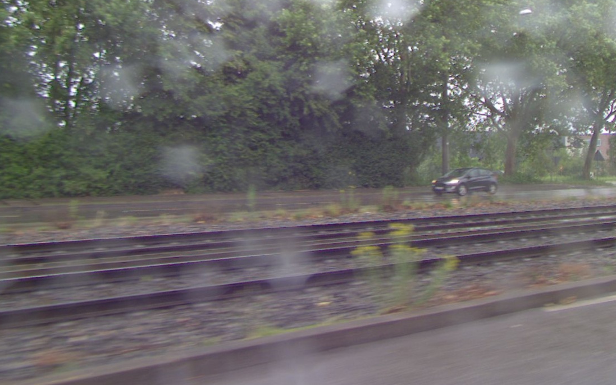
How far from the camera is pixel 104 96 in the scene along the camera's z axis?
24.7 metres

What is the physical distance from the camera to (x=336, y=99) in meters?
31.3

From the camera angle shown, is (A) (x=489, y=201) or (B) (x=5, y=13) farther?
(B) (x=5, y=13)

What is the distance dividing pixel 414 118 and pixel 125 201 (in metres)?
21.6

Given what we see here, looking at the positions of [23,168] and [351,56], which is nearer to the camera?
[23,168]

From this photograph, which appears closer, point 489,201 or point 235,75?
point 489,201

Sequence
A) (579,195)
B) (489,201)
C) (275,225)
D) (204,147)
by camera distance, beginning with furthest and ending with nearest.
(204,147) > (579,195) > (489,201) > (275,225)

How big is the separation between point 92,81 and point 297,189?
35.0ft

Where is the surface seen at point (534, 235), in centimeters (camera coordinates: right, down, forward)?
(438, 80, 1087)

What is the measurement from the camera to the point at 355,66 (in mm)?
35027

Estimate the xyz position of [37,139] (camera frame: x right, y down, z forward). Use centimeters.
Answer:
(-1138, -215, 2291)

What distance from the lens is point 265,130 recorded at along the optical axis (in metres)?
29.1

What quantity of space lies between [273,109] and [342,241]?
67.2 feet

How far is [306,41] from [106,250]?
71.3 ft

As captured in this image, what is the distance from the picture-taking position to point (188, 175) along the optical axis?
27097 millimetres

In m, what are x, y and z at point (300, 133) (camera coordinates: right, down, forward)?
(-0.42, -3.16, 30.68)

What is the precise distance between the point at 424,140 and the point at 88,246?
29.4m

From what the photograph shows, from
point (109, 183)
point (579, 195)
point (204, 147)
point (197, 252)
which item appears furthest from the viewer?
point (204, 147)

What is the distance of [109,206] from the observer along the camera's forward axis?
82.4 ft

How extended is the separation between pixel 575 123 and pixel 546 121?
11.9ft

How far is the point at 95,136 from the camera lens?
2464 cm

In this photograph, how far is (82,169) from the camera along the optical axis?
79.0ft

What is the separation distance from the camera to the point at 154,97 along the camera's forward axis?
25.9m
